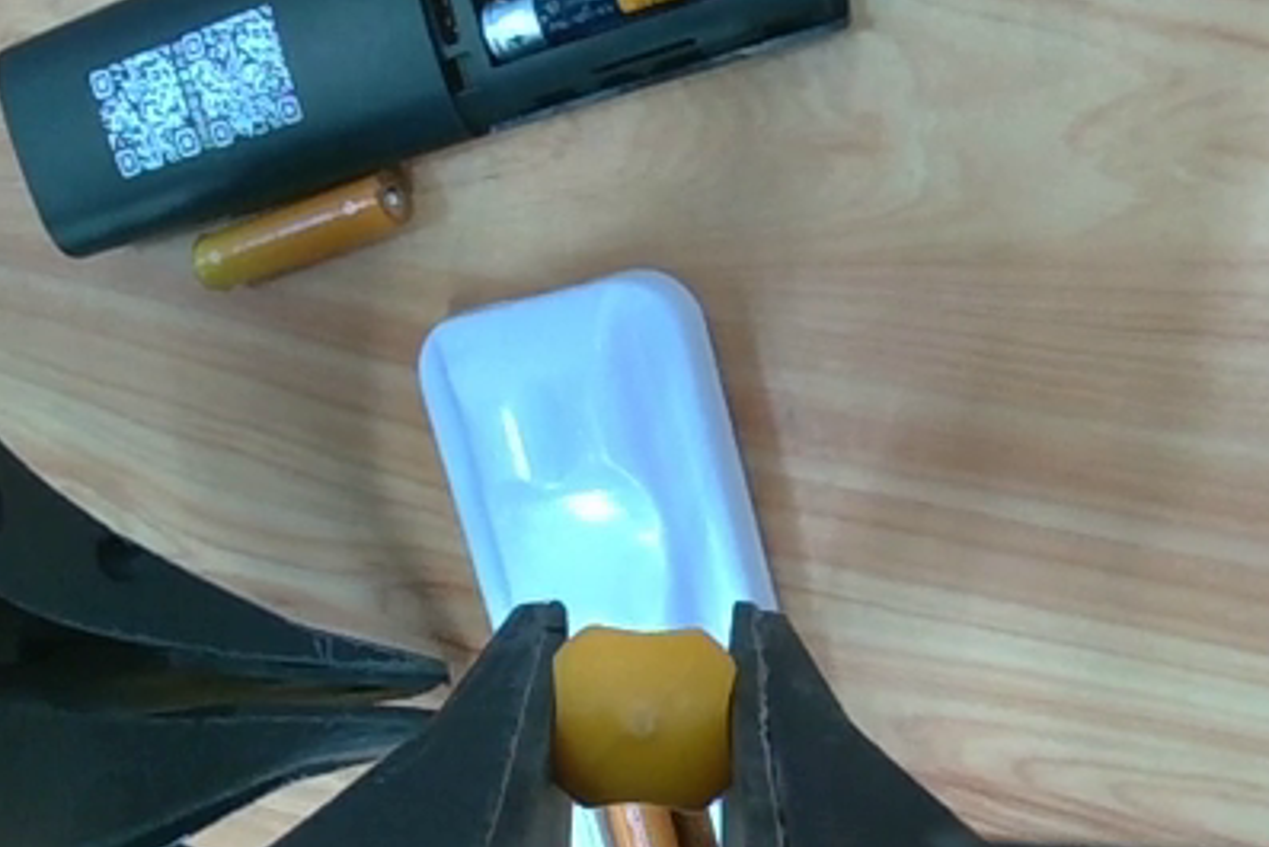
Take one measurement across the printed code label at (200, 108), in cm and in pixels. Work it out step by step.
True size ≈ 1.9 cm
Edges: (177, 40), (214, 149)
Apparent size = √((214 − 177)² + (149 − 40)²) = 115 px
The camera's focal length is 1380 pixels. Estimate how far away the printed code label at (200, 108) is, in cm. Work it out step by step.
Depth = focal length × true size ÷ apparent size = 1380 × 1.9 ÷ 115 = 22.8 cm
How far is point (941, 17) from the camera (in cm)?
19.5
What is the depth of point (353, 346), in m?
0.249
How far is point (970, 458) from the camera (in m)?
0.211
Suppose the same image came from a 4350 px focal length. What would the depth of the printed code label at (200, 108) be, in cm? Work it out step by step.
Depth = focal length × true size ÷ apparent size = 4350 × 1.9 ÷ 115 = 71.9 cm
